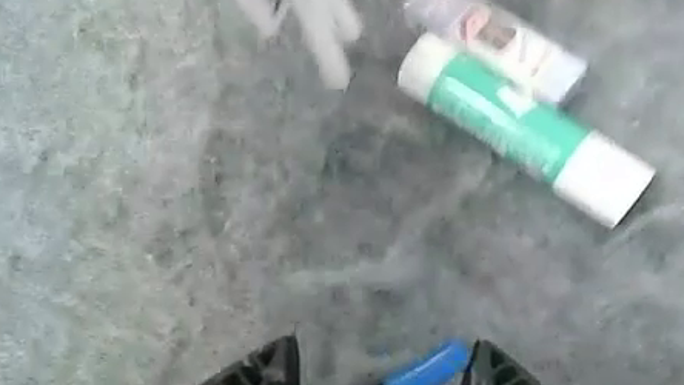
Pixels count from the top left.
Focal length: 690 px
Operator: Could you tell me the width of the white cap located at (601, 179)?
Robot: ~2.2 centimetres
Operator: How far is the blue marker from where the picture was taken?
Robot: ~20.7 centimetres
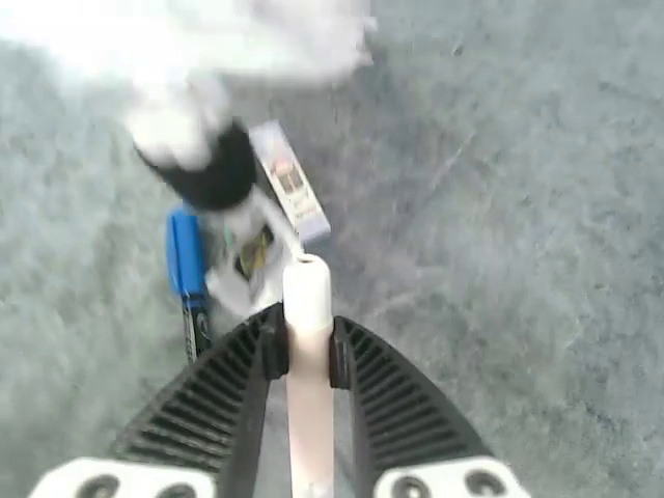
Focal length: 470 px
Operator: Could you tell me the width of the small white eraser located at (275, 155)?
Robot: ~1.7 centimetres
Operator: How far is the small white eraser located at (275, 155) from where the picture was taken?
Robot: ~23.9 centimetres
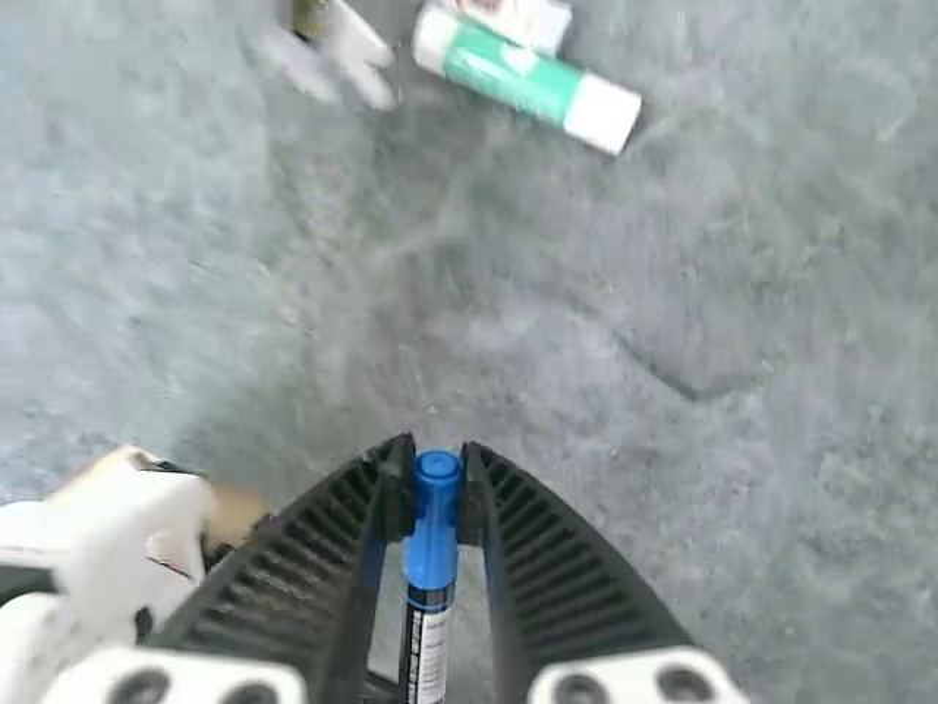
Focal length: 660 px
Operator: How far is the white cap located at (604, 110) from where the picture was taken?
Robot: ~23.4 centimetres
